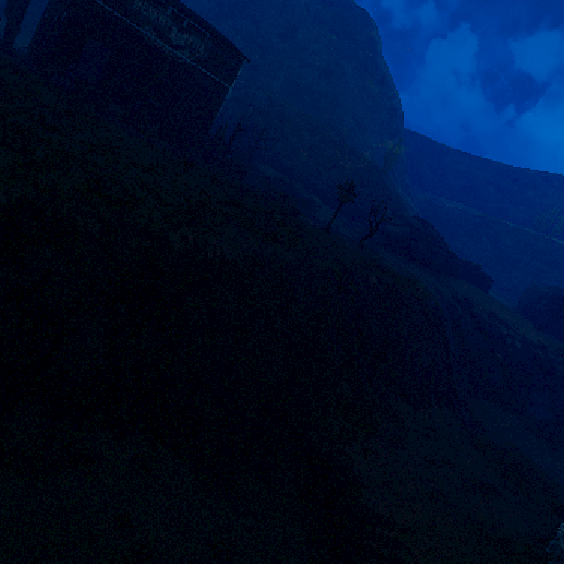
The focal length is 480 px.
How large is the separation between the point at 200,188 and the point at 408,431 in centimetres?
1377

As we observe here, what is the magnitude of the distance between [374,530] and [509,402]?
20587 mm

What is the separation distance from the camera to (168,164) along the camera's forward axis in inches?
868

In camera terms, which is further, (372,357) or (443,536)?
(372,357)

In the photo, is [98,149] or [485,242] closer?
[98,149]

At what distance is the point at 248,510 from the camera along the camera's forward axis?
1430 cm

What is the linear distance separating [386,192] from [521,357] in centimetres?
2314

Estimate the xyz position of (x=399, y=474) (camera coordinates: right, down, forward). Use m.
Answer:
(4.04, 6.46, 16.43)

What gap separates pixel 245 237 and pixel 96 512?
11510mm

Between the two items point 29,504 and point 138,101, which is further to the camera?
point 138,101

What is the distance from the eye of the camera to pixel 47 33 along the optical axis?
27895 millimetres

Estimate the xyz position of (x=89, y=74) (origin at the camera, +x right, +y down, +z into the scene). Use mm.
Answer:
(-13461, -14767, 34112)

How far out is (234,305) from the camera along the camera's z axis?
17.6 metres

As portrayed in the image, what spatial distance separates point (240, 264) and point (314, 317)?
3.86 metres

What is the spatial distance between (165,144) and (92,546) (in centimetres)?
2129

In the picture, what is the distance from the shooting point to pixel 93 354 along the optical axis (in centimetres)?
1464

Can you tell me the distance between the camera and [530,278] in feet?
207

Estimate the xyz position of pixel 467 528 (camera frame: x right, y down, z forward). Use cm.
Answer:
(581, 762, 1503)

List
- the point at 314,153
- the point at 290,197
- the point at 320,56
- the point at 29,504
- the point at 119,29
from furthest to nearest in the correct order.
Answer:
the point at 320,56, the point at 314,153, the point at 290,197, the point at 119,29, the point at 29,504

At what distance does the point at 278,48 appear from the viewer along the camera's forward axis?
194 ft

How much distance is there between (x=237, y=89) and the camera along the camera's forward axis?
170 feet

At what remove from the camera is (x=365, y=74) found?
6600 centimetres

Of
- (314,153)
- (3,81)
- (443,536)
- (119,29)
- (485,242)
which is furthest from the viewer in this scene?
(485,242)
